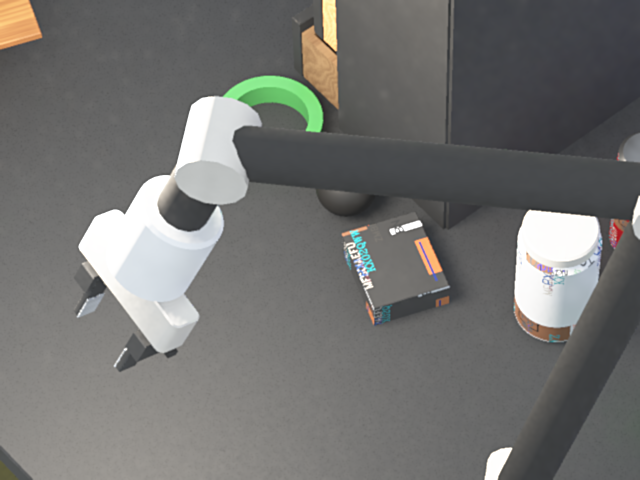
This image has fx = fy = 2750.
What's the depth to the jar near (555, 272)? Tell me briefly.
About 2.36 metres from the camera.
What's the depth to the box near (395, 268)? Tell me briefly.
About 2.47 metres from the camera.
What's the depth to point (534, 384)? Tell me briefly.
About 2.43 metres from the camera.
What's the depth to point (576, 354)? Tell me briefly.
About 2.00 metres from the camera.
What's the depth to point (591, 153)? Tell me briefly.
About 2.57 metres from the camera.
